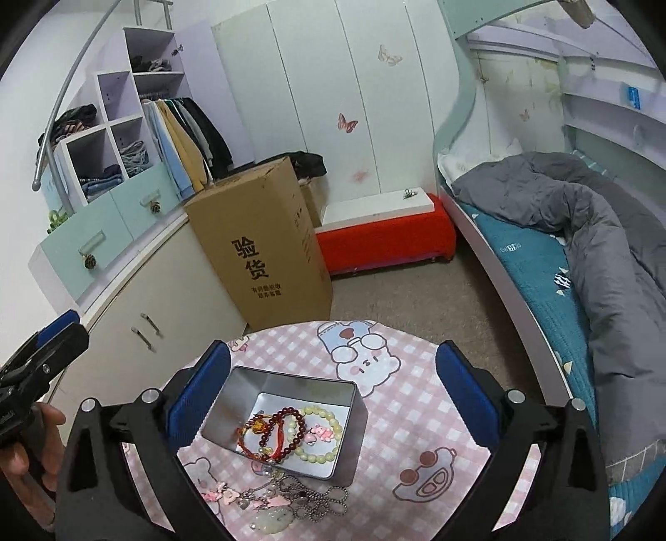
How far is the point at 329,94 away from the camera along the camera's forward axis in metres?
1.244

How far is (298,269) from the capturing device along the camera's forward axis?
1128 millimetres

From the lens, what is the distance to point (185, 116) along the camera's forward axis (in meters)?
1.035

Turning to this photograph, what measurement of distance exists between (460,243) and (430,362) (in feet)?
4.873

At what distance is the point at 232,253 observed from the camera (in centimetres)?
108.2

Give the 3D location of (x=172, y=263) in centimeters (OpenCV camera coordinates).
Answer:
(-64.9, -3.2, 90.0)

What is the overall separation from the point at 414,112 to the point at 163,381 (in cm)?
182.1

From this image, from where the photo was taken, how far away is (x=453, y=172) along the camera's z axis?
126.4cm

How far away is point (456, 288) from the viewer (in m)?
1.291

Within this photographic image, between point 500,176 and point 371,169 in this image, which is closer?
point 500,176

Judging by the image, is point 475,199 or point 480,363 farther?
point 475,199

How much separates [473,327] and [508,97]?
1451 mm

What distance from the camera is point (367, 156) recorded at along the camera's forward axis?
1.466 metres

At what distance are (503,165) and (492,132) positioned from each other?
366 mm

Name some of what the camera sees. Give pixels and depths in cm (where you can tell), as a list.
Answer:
- thin red cord bracelet (254, 437)
- dark red bead bracelet (287, 433)
- pale green bead bracelet (323, 454)
- round worktop (416, 420): 22.2 cm
- grey quilt (583, 217)
- tall cardboard box (258, 246): 105.5 cm

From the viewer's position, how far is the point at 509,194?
0.933 m

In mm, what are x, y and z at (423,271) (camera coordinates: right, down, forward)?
(551, -1, 1480)

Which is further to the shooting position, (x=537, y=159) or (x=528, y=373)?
(x=537, y=159)
